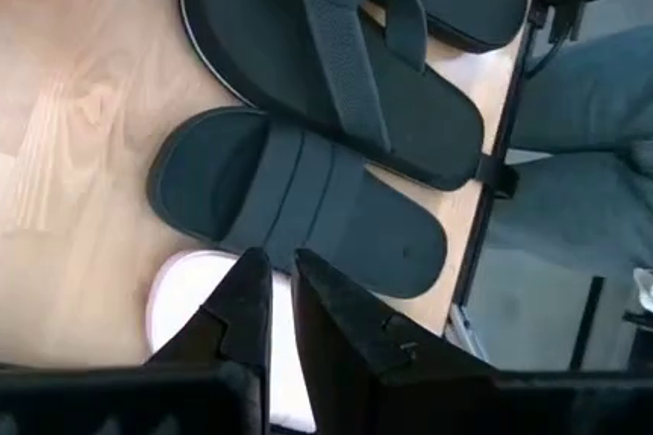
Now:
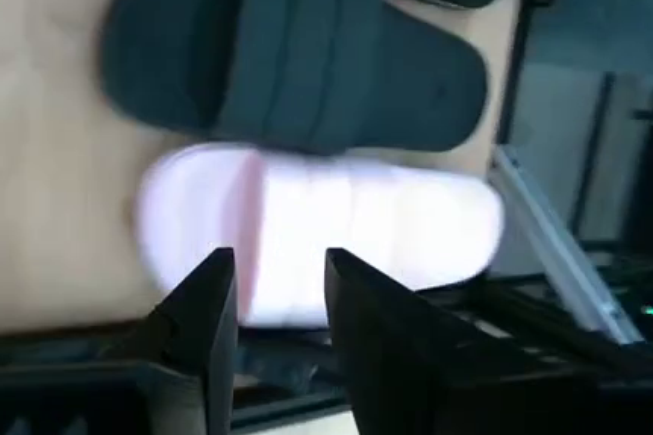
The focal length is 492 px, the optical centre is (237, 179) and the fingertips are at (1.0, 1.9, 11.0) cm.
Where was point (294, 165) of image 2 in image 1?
[279, 281]
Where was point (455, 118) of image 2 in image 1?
[417, 273]
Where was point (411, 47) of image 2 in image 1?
[385, 209]
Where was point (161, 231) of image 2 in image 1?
[167, 310]
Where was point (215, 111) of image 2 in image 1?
[228, 227]
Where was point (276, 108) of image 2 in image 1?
[273, 233]
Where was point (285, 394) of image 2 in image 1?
out of view
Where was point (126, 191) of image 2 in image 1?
[145, 276]
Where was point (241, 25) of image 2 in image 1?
[259, 169]
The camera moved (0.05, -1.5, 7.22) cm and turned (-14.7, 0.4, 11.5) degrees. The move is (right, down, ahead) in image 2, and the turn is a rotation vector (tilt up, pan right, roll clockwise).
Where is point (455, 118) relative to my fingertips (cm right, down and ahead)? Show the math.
Match in image 1: (417, 273)
Lens distortion: small
Corrected for the turn = (417, 273) rotated by (14.7, -0.4, -11.5) degrees = (414, 109)
Parallax in x = 414 - 455 = -41 px
Pixels from centre = 414 - 237 = 177 px
Depth = (focal length · move right - pixels from centre · move ahead) / parallax = (492 · 0.05 - 177 · 7.22) / (-41) = (24.6 - 1277.94) / (-41) = -1253.34 / (-41) = 30.6 cm
Right of the camera = (x - centre x) · depth / focal length = (455 - 237) · 30.6 / 492 = 13.6 cm
Down from the camera = (y - centre y) · depth / focal length = (118 - 179) · 30.6 / 492 = -3.8 cm
Offset = (right, down, depth) - fingertips = (13.6, -3.8, 30.6) - (1.0, 1.9, 11.0) = (12.6, -5.7, 19.6) cm
Would closing now pinch that exact spot? no
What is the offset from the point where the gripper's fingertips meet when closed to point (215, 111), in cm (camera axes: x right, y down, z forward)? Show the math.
Match in image 1: (228, 227)
Lens distortion: small
Corrected for the turn = (228, 227) rotated by (14.7, -0.4, -11.5) degrees = (222, 102)
Parallax in y = 102 - 111 = -9 px, too small to triangulate
Estimated depth ≈ 23.6 cm
Right of the camera = (x - centre x) · depth / focal length = (215 - 237) · 23.6 / 492 = -1.1 cm
Down from the camera = (y - centre y) · depth / focal length = (111 - 179) · 23.6 / 492 = -3.3 cm
Offset = (right, down, depth) - fingertips = (-1.1, -3.3, 23.6) - (1.0, 1.9, 11.0) = (-2.1, -5.2, 12.6) cm
Would closing now pinch that exact spot? no
